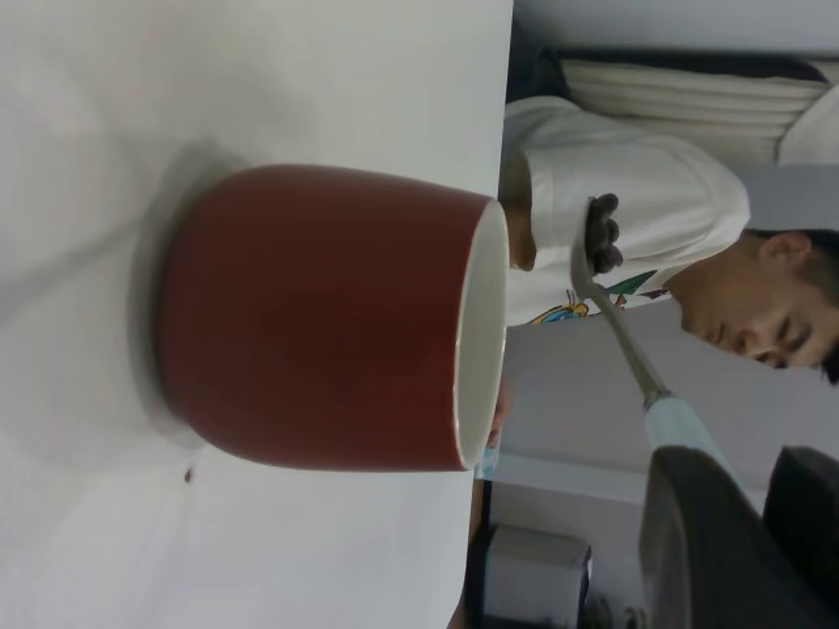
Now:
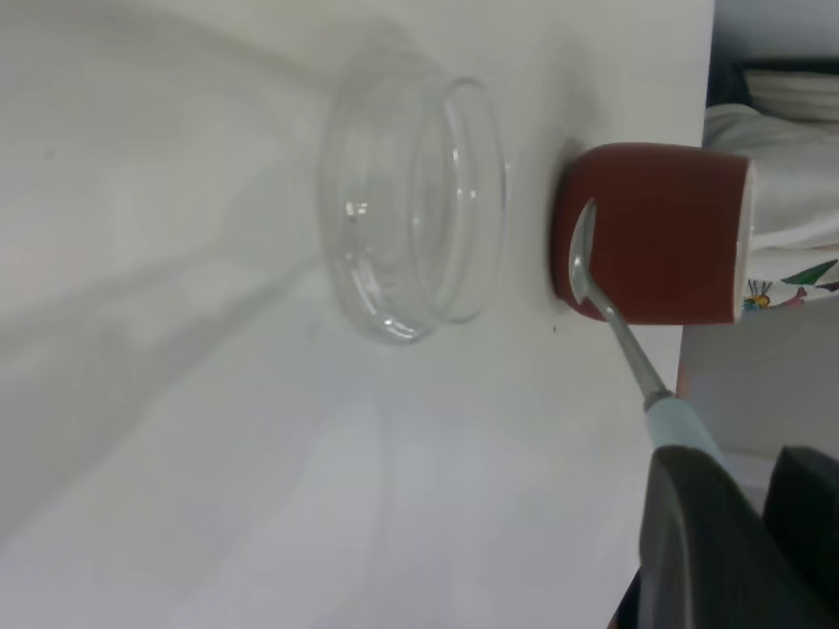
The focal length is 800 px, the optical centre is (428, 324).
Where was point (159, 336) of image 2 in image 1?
out of view
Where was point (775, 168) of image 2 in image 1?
[586, 172]
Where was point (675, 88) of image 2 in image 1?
[450, 75]
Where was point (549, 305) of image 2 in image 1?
[164, 440]
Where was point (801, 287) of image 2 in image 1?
[621, 296]
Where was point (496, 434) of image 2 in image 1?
out of view
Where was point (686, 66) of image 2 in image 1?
[468, 47]
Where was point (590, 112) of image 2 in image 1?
[255, 105]
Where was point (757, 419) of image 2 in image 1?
[579, 430]
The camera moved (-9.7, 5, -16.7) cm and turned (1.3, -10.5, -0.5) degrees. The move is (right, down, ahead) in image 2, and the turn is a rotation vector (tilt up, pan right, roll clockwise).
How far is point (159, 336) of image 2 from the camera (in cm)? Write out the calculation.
In image 1: out of view, so can't triangulate
Depth by eye ≈ 16.6 cm
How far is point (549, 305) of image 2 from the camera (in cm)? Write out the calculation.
In image 1: (164, 440)
Lens distortion: small
Without the rotation = (164, 440) rotated by (-1.3, 10.5, 0.5) degrees = (317, 452)
Shift in x = 317 − 549 = -232 px
Pixels from centre = 317 − 428 = -111 px
Depth = (focal length × move right − pixels from centre × move ahead) / shift = (800 × (-9.7) − (-111) × (-16.7)) / (-232) = (-7760 − 1853.7) / (-232) = -9613.7 / (-232) = 41.4 cm
